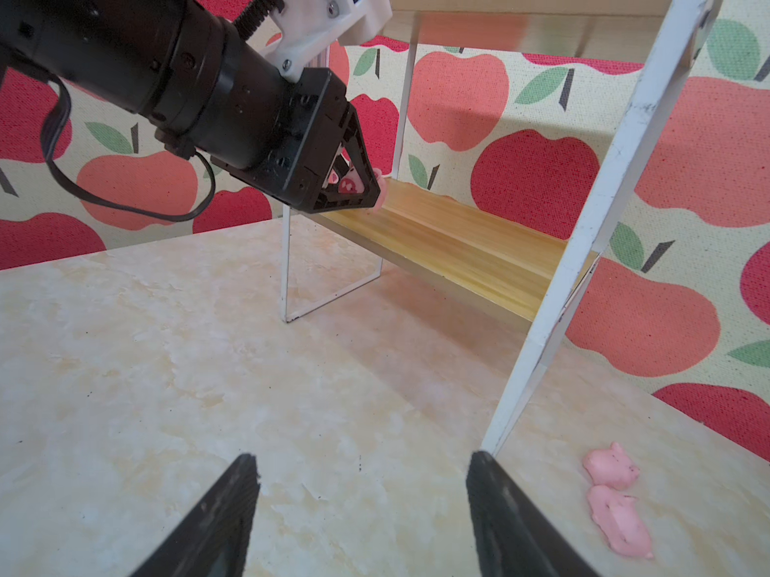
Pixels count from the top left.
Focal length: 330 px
From where the fingers are now, what move reaches the white leg located at 664,75? Give all three directions. Measure in centimeters.
right: 15.3 cm, then up: 9.9 cm, then forward: 12.6 cm
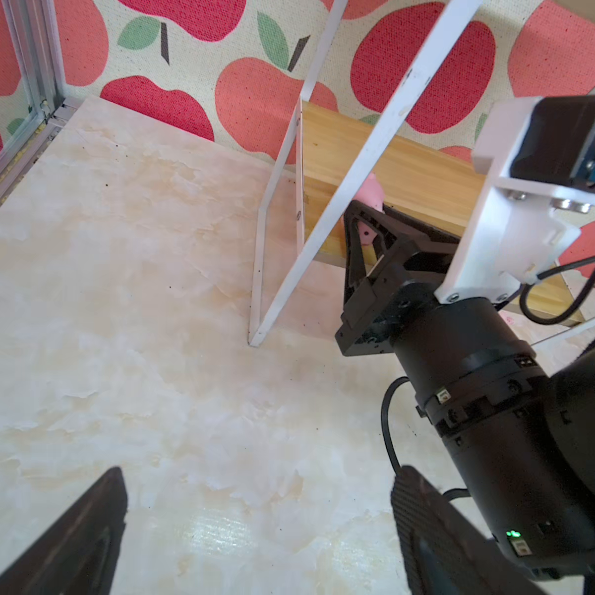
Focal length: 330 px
From where the fingers are now, what move reaches the white shelf leg located at 432,56? Give all three directions. Measure in centimeters.
right: 7.8 cm, then up: 10.8 cm, then forward: 11.2 cm
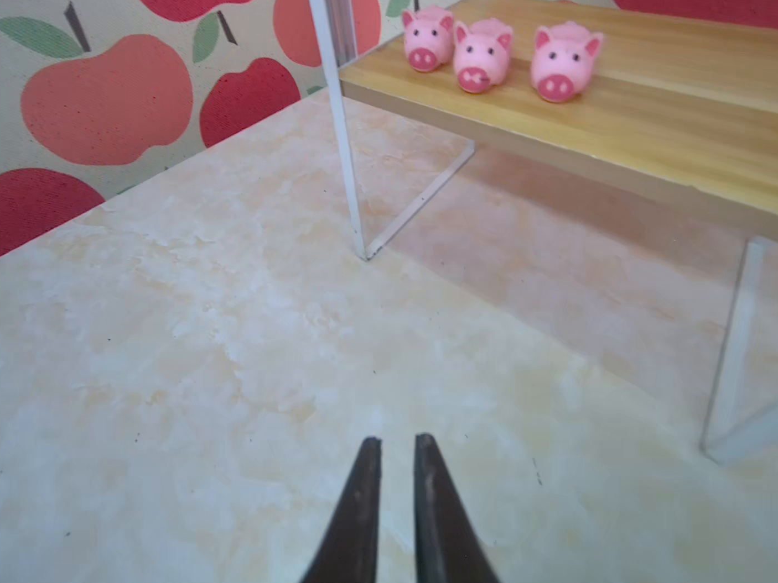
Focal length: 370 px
From where the fingers are now, what move reaches the small pink pig located at 565,46? Give all three directions. Measure in centimeters.
right: 8.9 cm, then up: 8.6 cm, then forward: 14.8 cm
